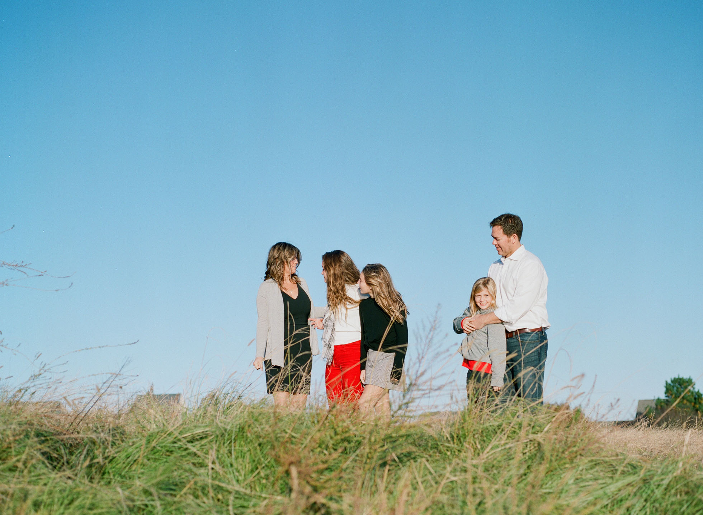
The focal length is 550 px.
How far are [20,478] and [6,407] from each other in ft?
3.47

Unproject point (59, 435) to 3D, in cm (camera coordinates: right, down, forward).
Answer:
(-180, 109, 341)

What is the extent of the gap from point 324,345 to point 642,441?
11.7 ft

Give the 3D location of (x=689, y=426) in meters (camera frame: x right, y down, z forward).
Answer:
(5.69, 2.85, 9.33)

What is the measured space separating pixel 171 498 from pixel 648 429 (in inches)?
226

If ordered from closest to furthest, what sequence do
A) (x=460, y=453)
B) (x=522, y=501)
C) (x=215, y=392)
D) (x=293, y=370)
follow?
(x=522, y=501)
(x=460, y=453)
(x=215, y=392)
(x=293, y=370)

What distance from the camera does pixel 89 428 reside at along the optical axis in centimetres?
362

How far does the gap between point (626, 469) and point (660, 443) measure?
10.6ft

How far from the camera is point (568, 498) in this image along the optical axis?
9.37ft

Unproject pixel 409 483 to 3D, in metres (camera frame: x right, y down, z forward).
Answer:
(0.28, 1.07, 2.63)

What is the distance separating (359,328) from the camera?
5520 mm

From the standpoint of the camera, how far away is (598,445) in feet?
11.5

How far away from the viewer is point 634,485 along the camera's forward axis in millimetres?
3121

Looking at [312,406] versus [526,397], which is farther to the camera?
[526,397]

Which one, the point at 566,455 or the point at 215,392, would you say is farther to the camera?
the point at 215,392

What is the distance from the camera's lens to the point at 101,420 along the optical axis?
3.85 meters

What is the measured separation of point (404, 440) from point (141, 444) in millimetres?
1561

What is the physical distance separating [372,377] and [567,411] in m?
1.73

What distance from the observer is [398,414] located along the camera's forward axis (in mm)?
3410

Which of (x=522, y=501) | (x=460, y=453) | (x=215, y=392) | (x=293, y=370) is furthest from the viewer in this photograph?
(x=293, y=370)

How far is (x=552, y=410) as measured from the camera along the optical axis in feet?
12.6

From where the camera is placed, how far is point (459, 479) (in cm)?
288

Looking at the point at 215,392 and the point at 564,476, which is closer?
the point at 564,476
